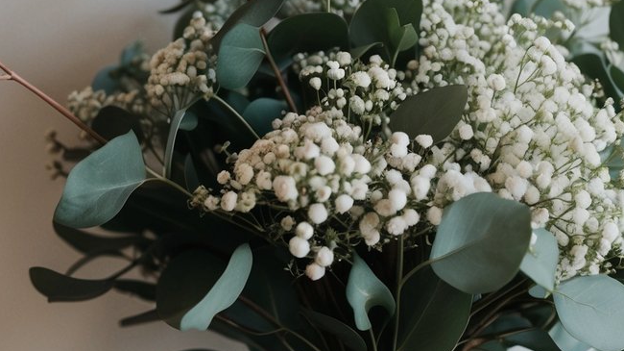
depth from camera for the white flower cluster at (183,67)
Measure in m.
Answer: around 0.537 m
